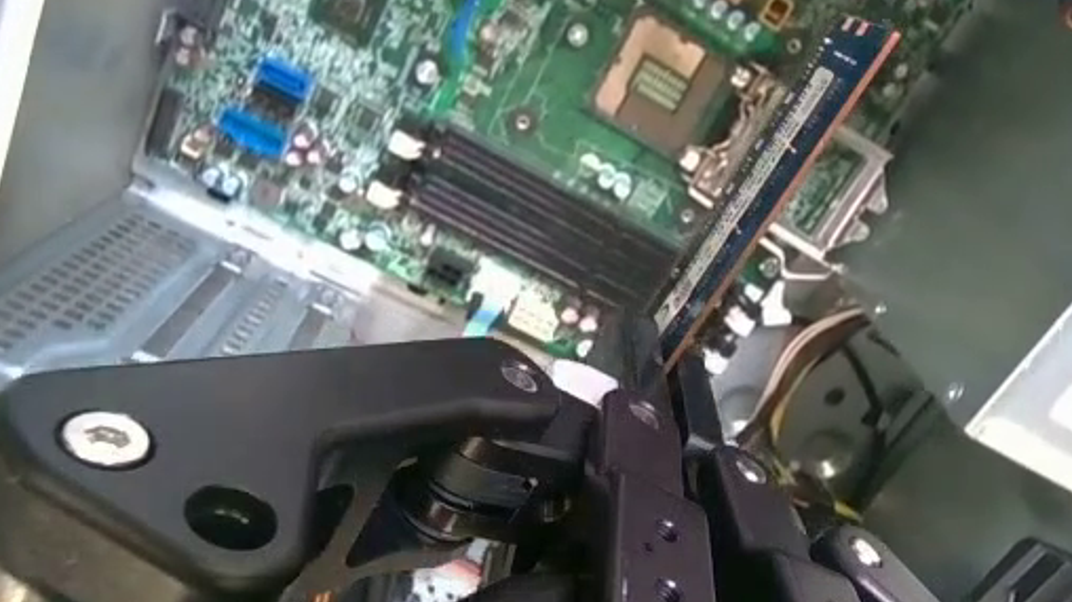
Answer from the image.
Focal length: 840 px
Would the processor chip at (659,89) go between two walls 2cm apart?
No

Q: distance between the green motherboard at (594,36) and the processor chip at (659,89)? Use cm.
3.1

